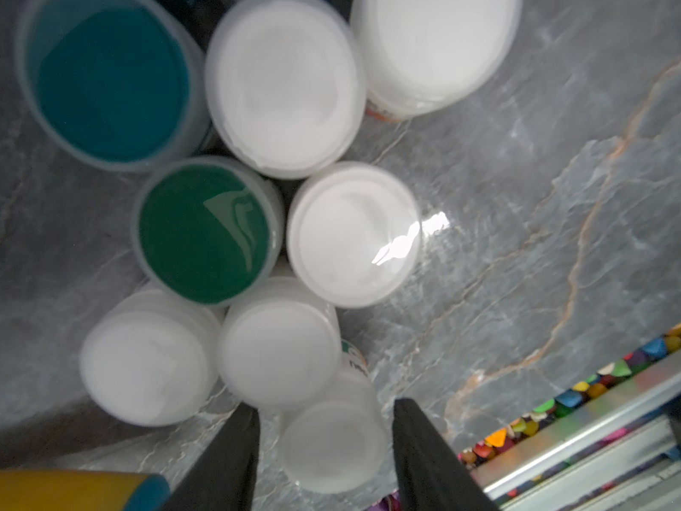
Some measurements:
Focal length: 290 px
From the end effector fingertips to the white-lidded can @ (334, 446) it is 13mm.
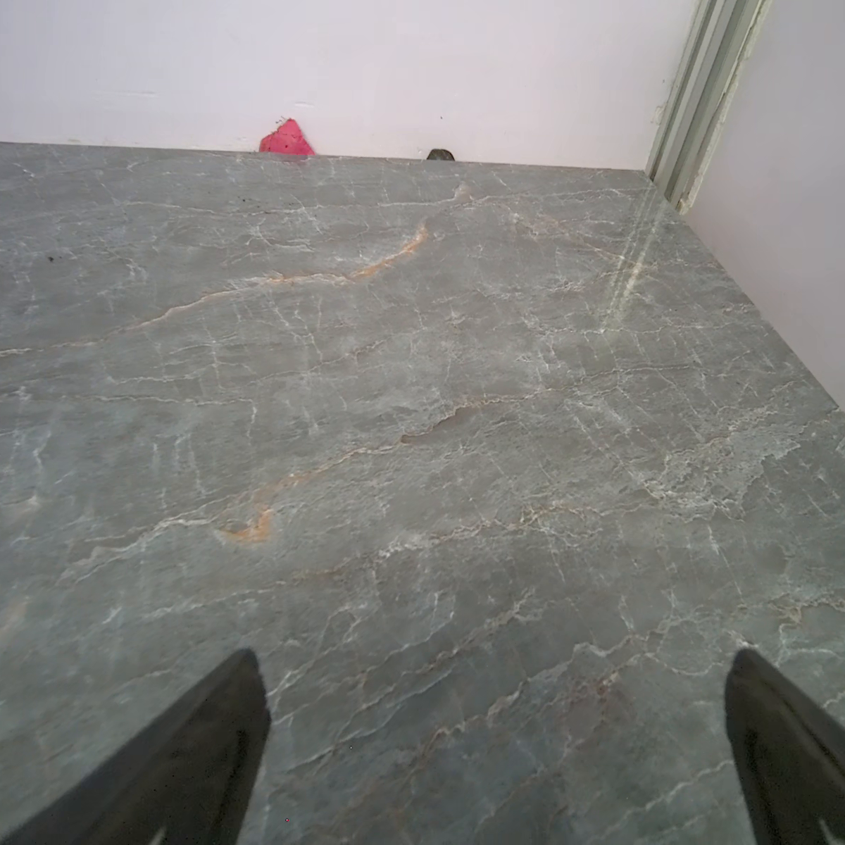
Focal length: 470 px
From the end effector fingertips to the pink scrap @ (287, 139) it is 412mm.
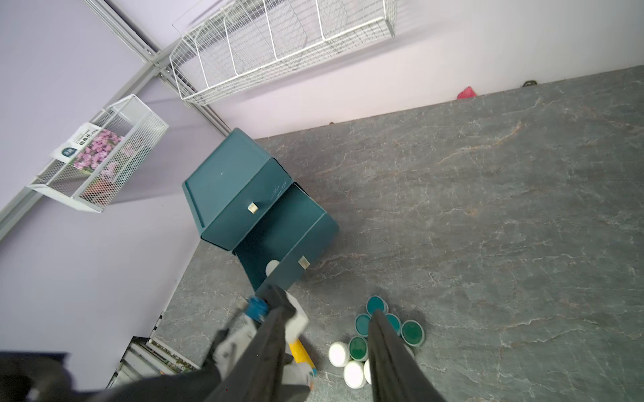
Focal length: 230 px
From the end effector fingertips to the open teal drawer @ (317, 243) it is 321mm.
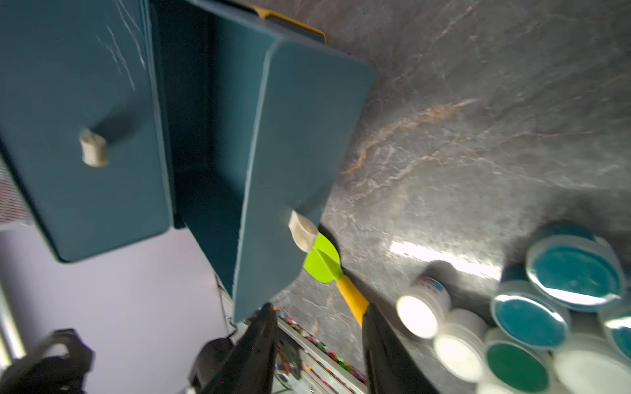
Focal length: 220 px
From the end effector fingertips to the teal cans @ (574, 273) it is 130mm.
